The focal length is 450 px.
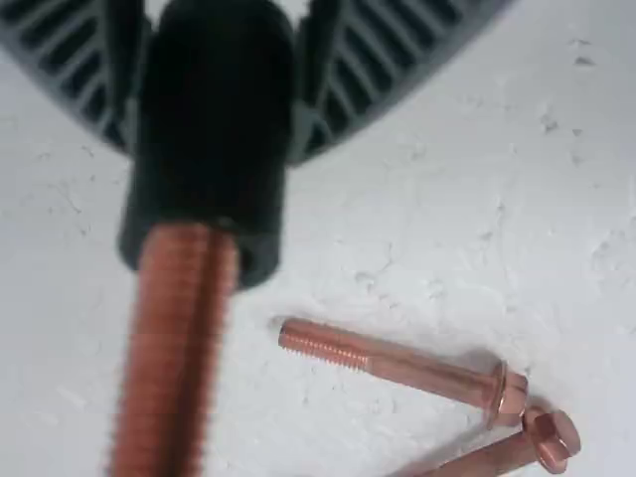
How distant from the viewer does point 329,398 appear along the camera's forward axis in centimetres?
21.0

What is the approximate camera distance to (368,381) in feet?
0.702

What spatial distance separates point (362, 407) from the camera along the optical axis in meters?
0.208

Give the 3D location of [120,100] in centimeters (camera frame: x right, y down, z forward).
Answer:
(-3.2, -2.1, 6.8)

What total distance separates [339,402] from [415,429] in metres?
0.036

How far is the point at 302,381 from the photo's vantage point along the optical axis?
0.213 metres

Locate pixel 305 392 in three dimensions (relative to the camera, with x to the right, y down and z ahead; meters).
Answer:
(-0.011, 0.072, 0.211)

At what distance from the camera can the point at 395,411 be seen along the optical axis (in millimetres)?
207

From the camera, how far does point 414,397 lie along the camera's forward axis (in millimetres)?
210

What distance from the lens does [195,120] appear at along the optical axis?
0.063 meters

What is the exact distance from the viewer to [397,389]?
0.212 meters

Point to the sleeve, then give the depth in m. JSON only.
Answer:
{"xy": [214, 130], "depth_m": 0.063}

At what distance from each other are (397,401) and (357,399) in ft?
0.061
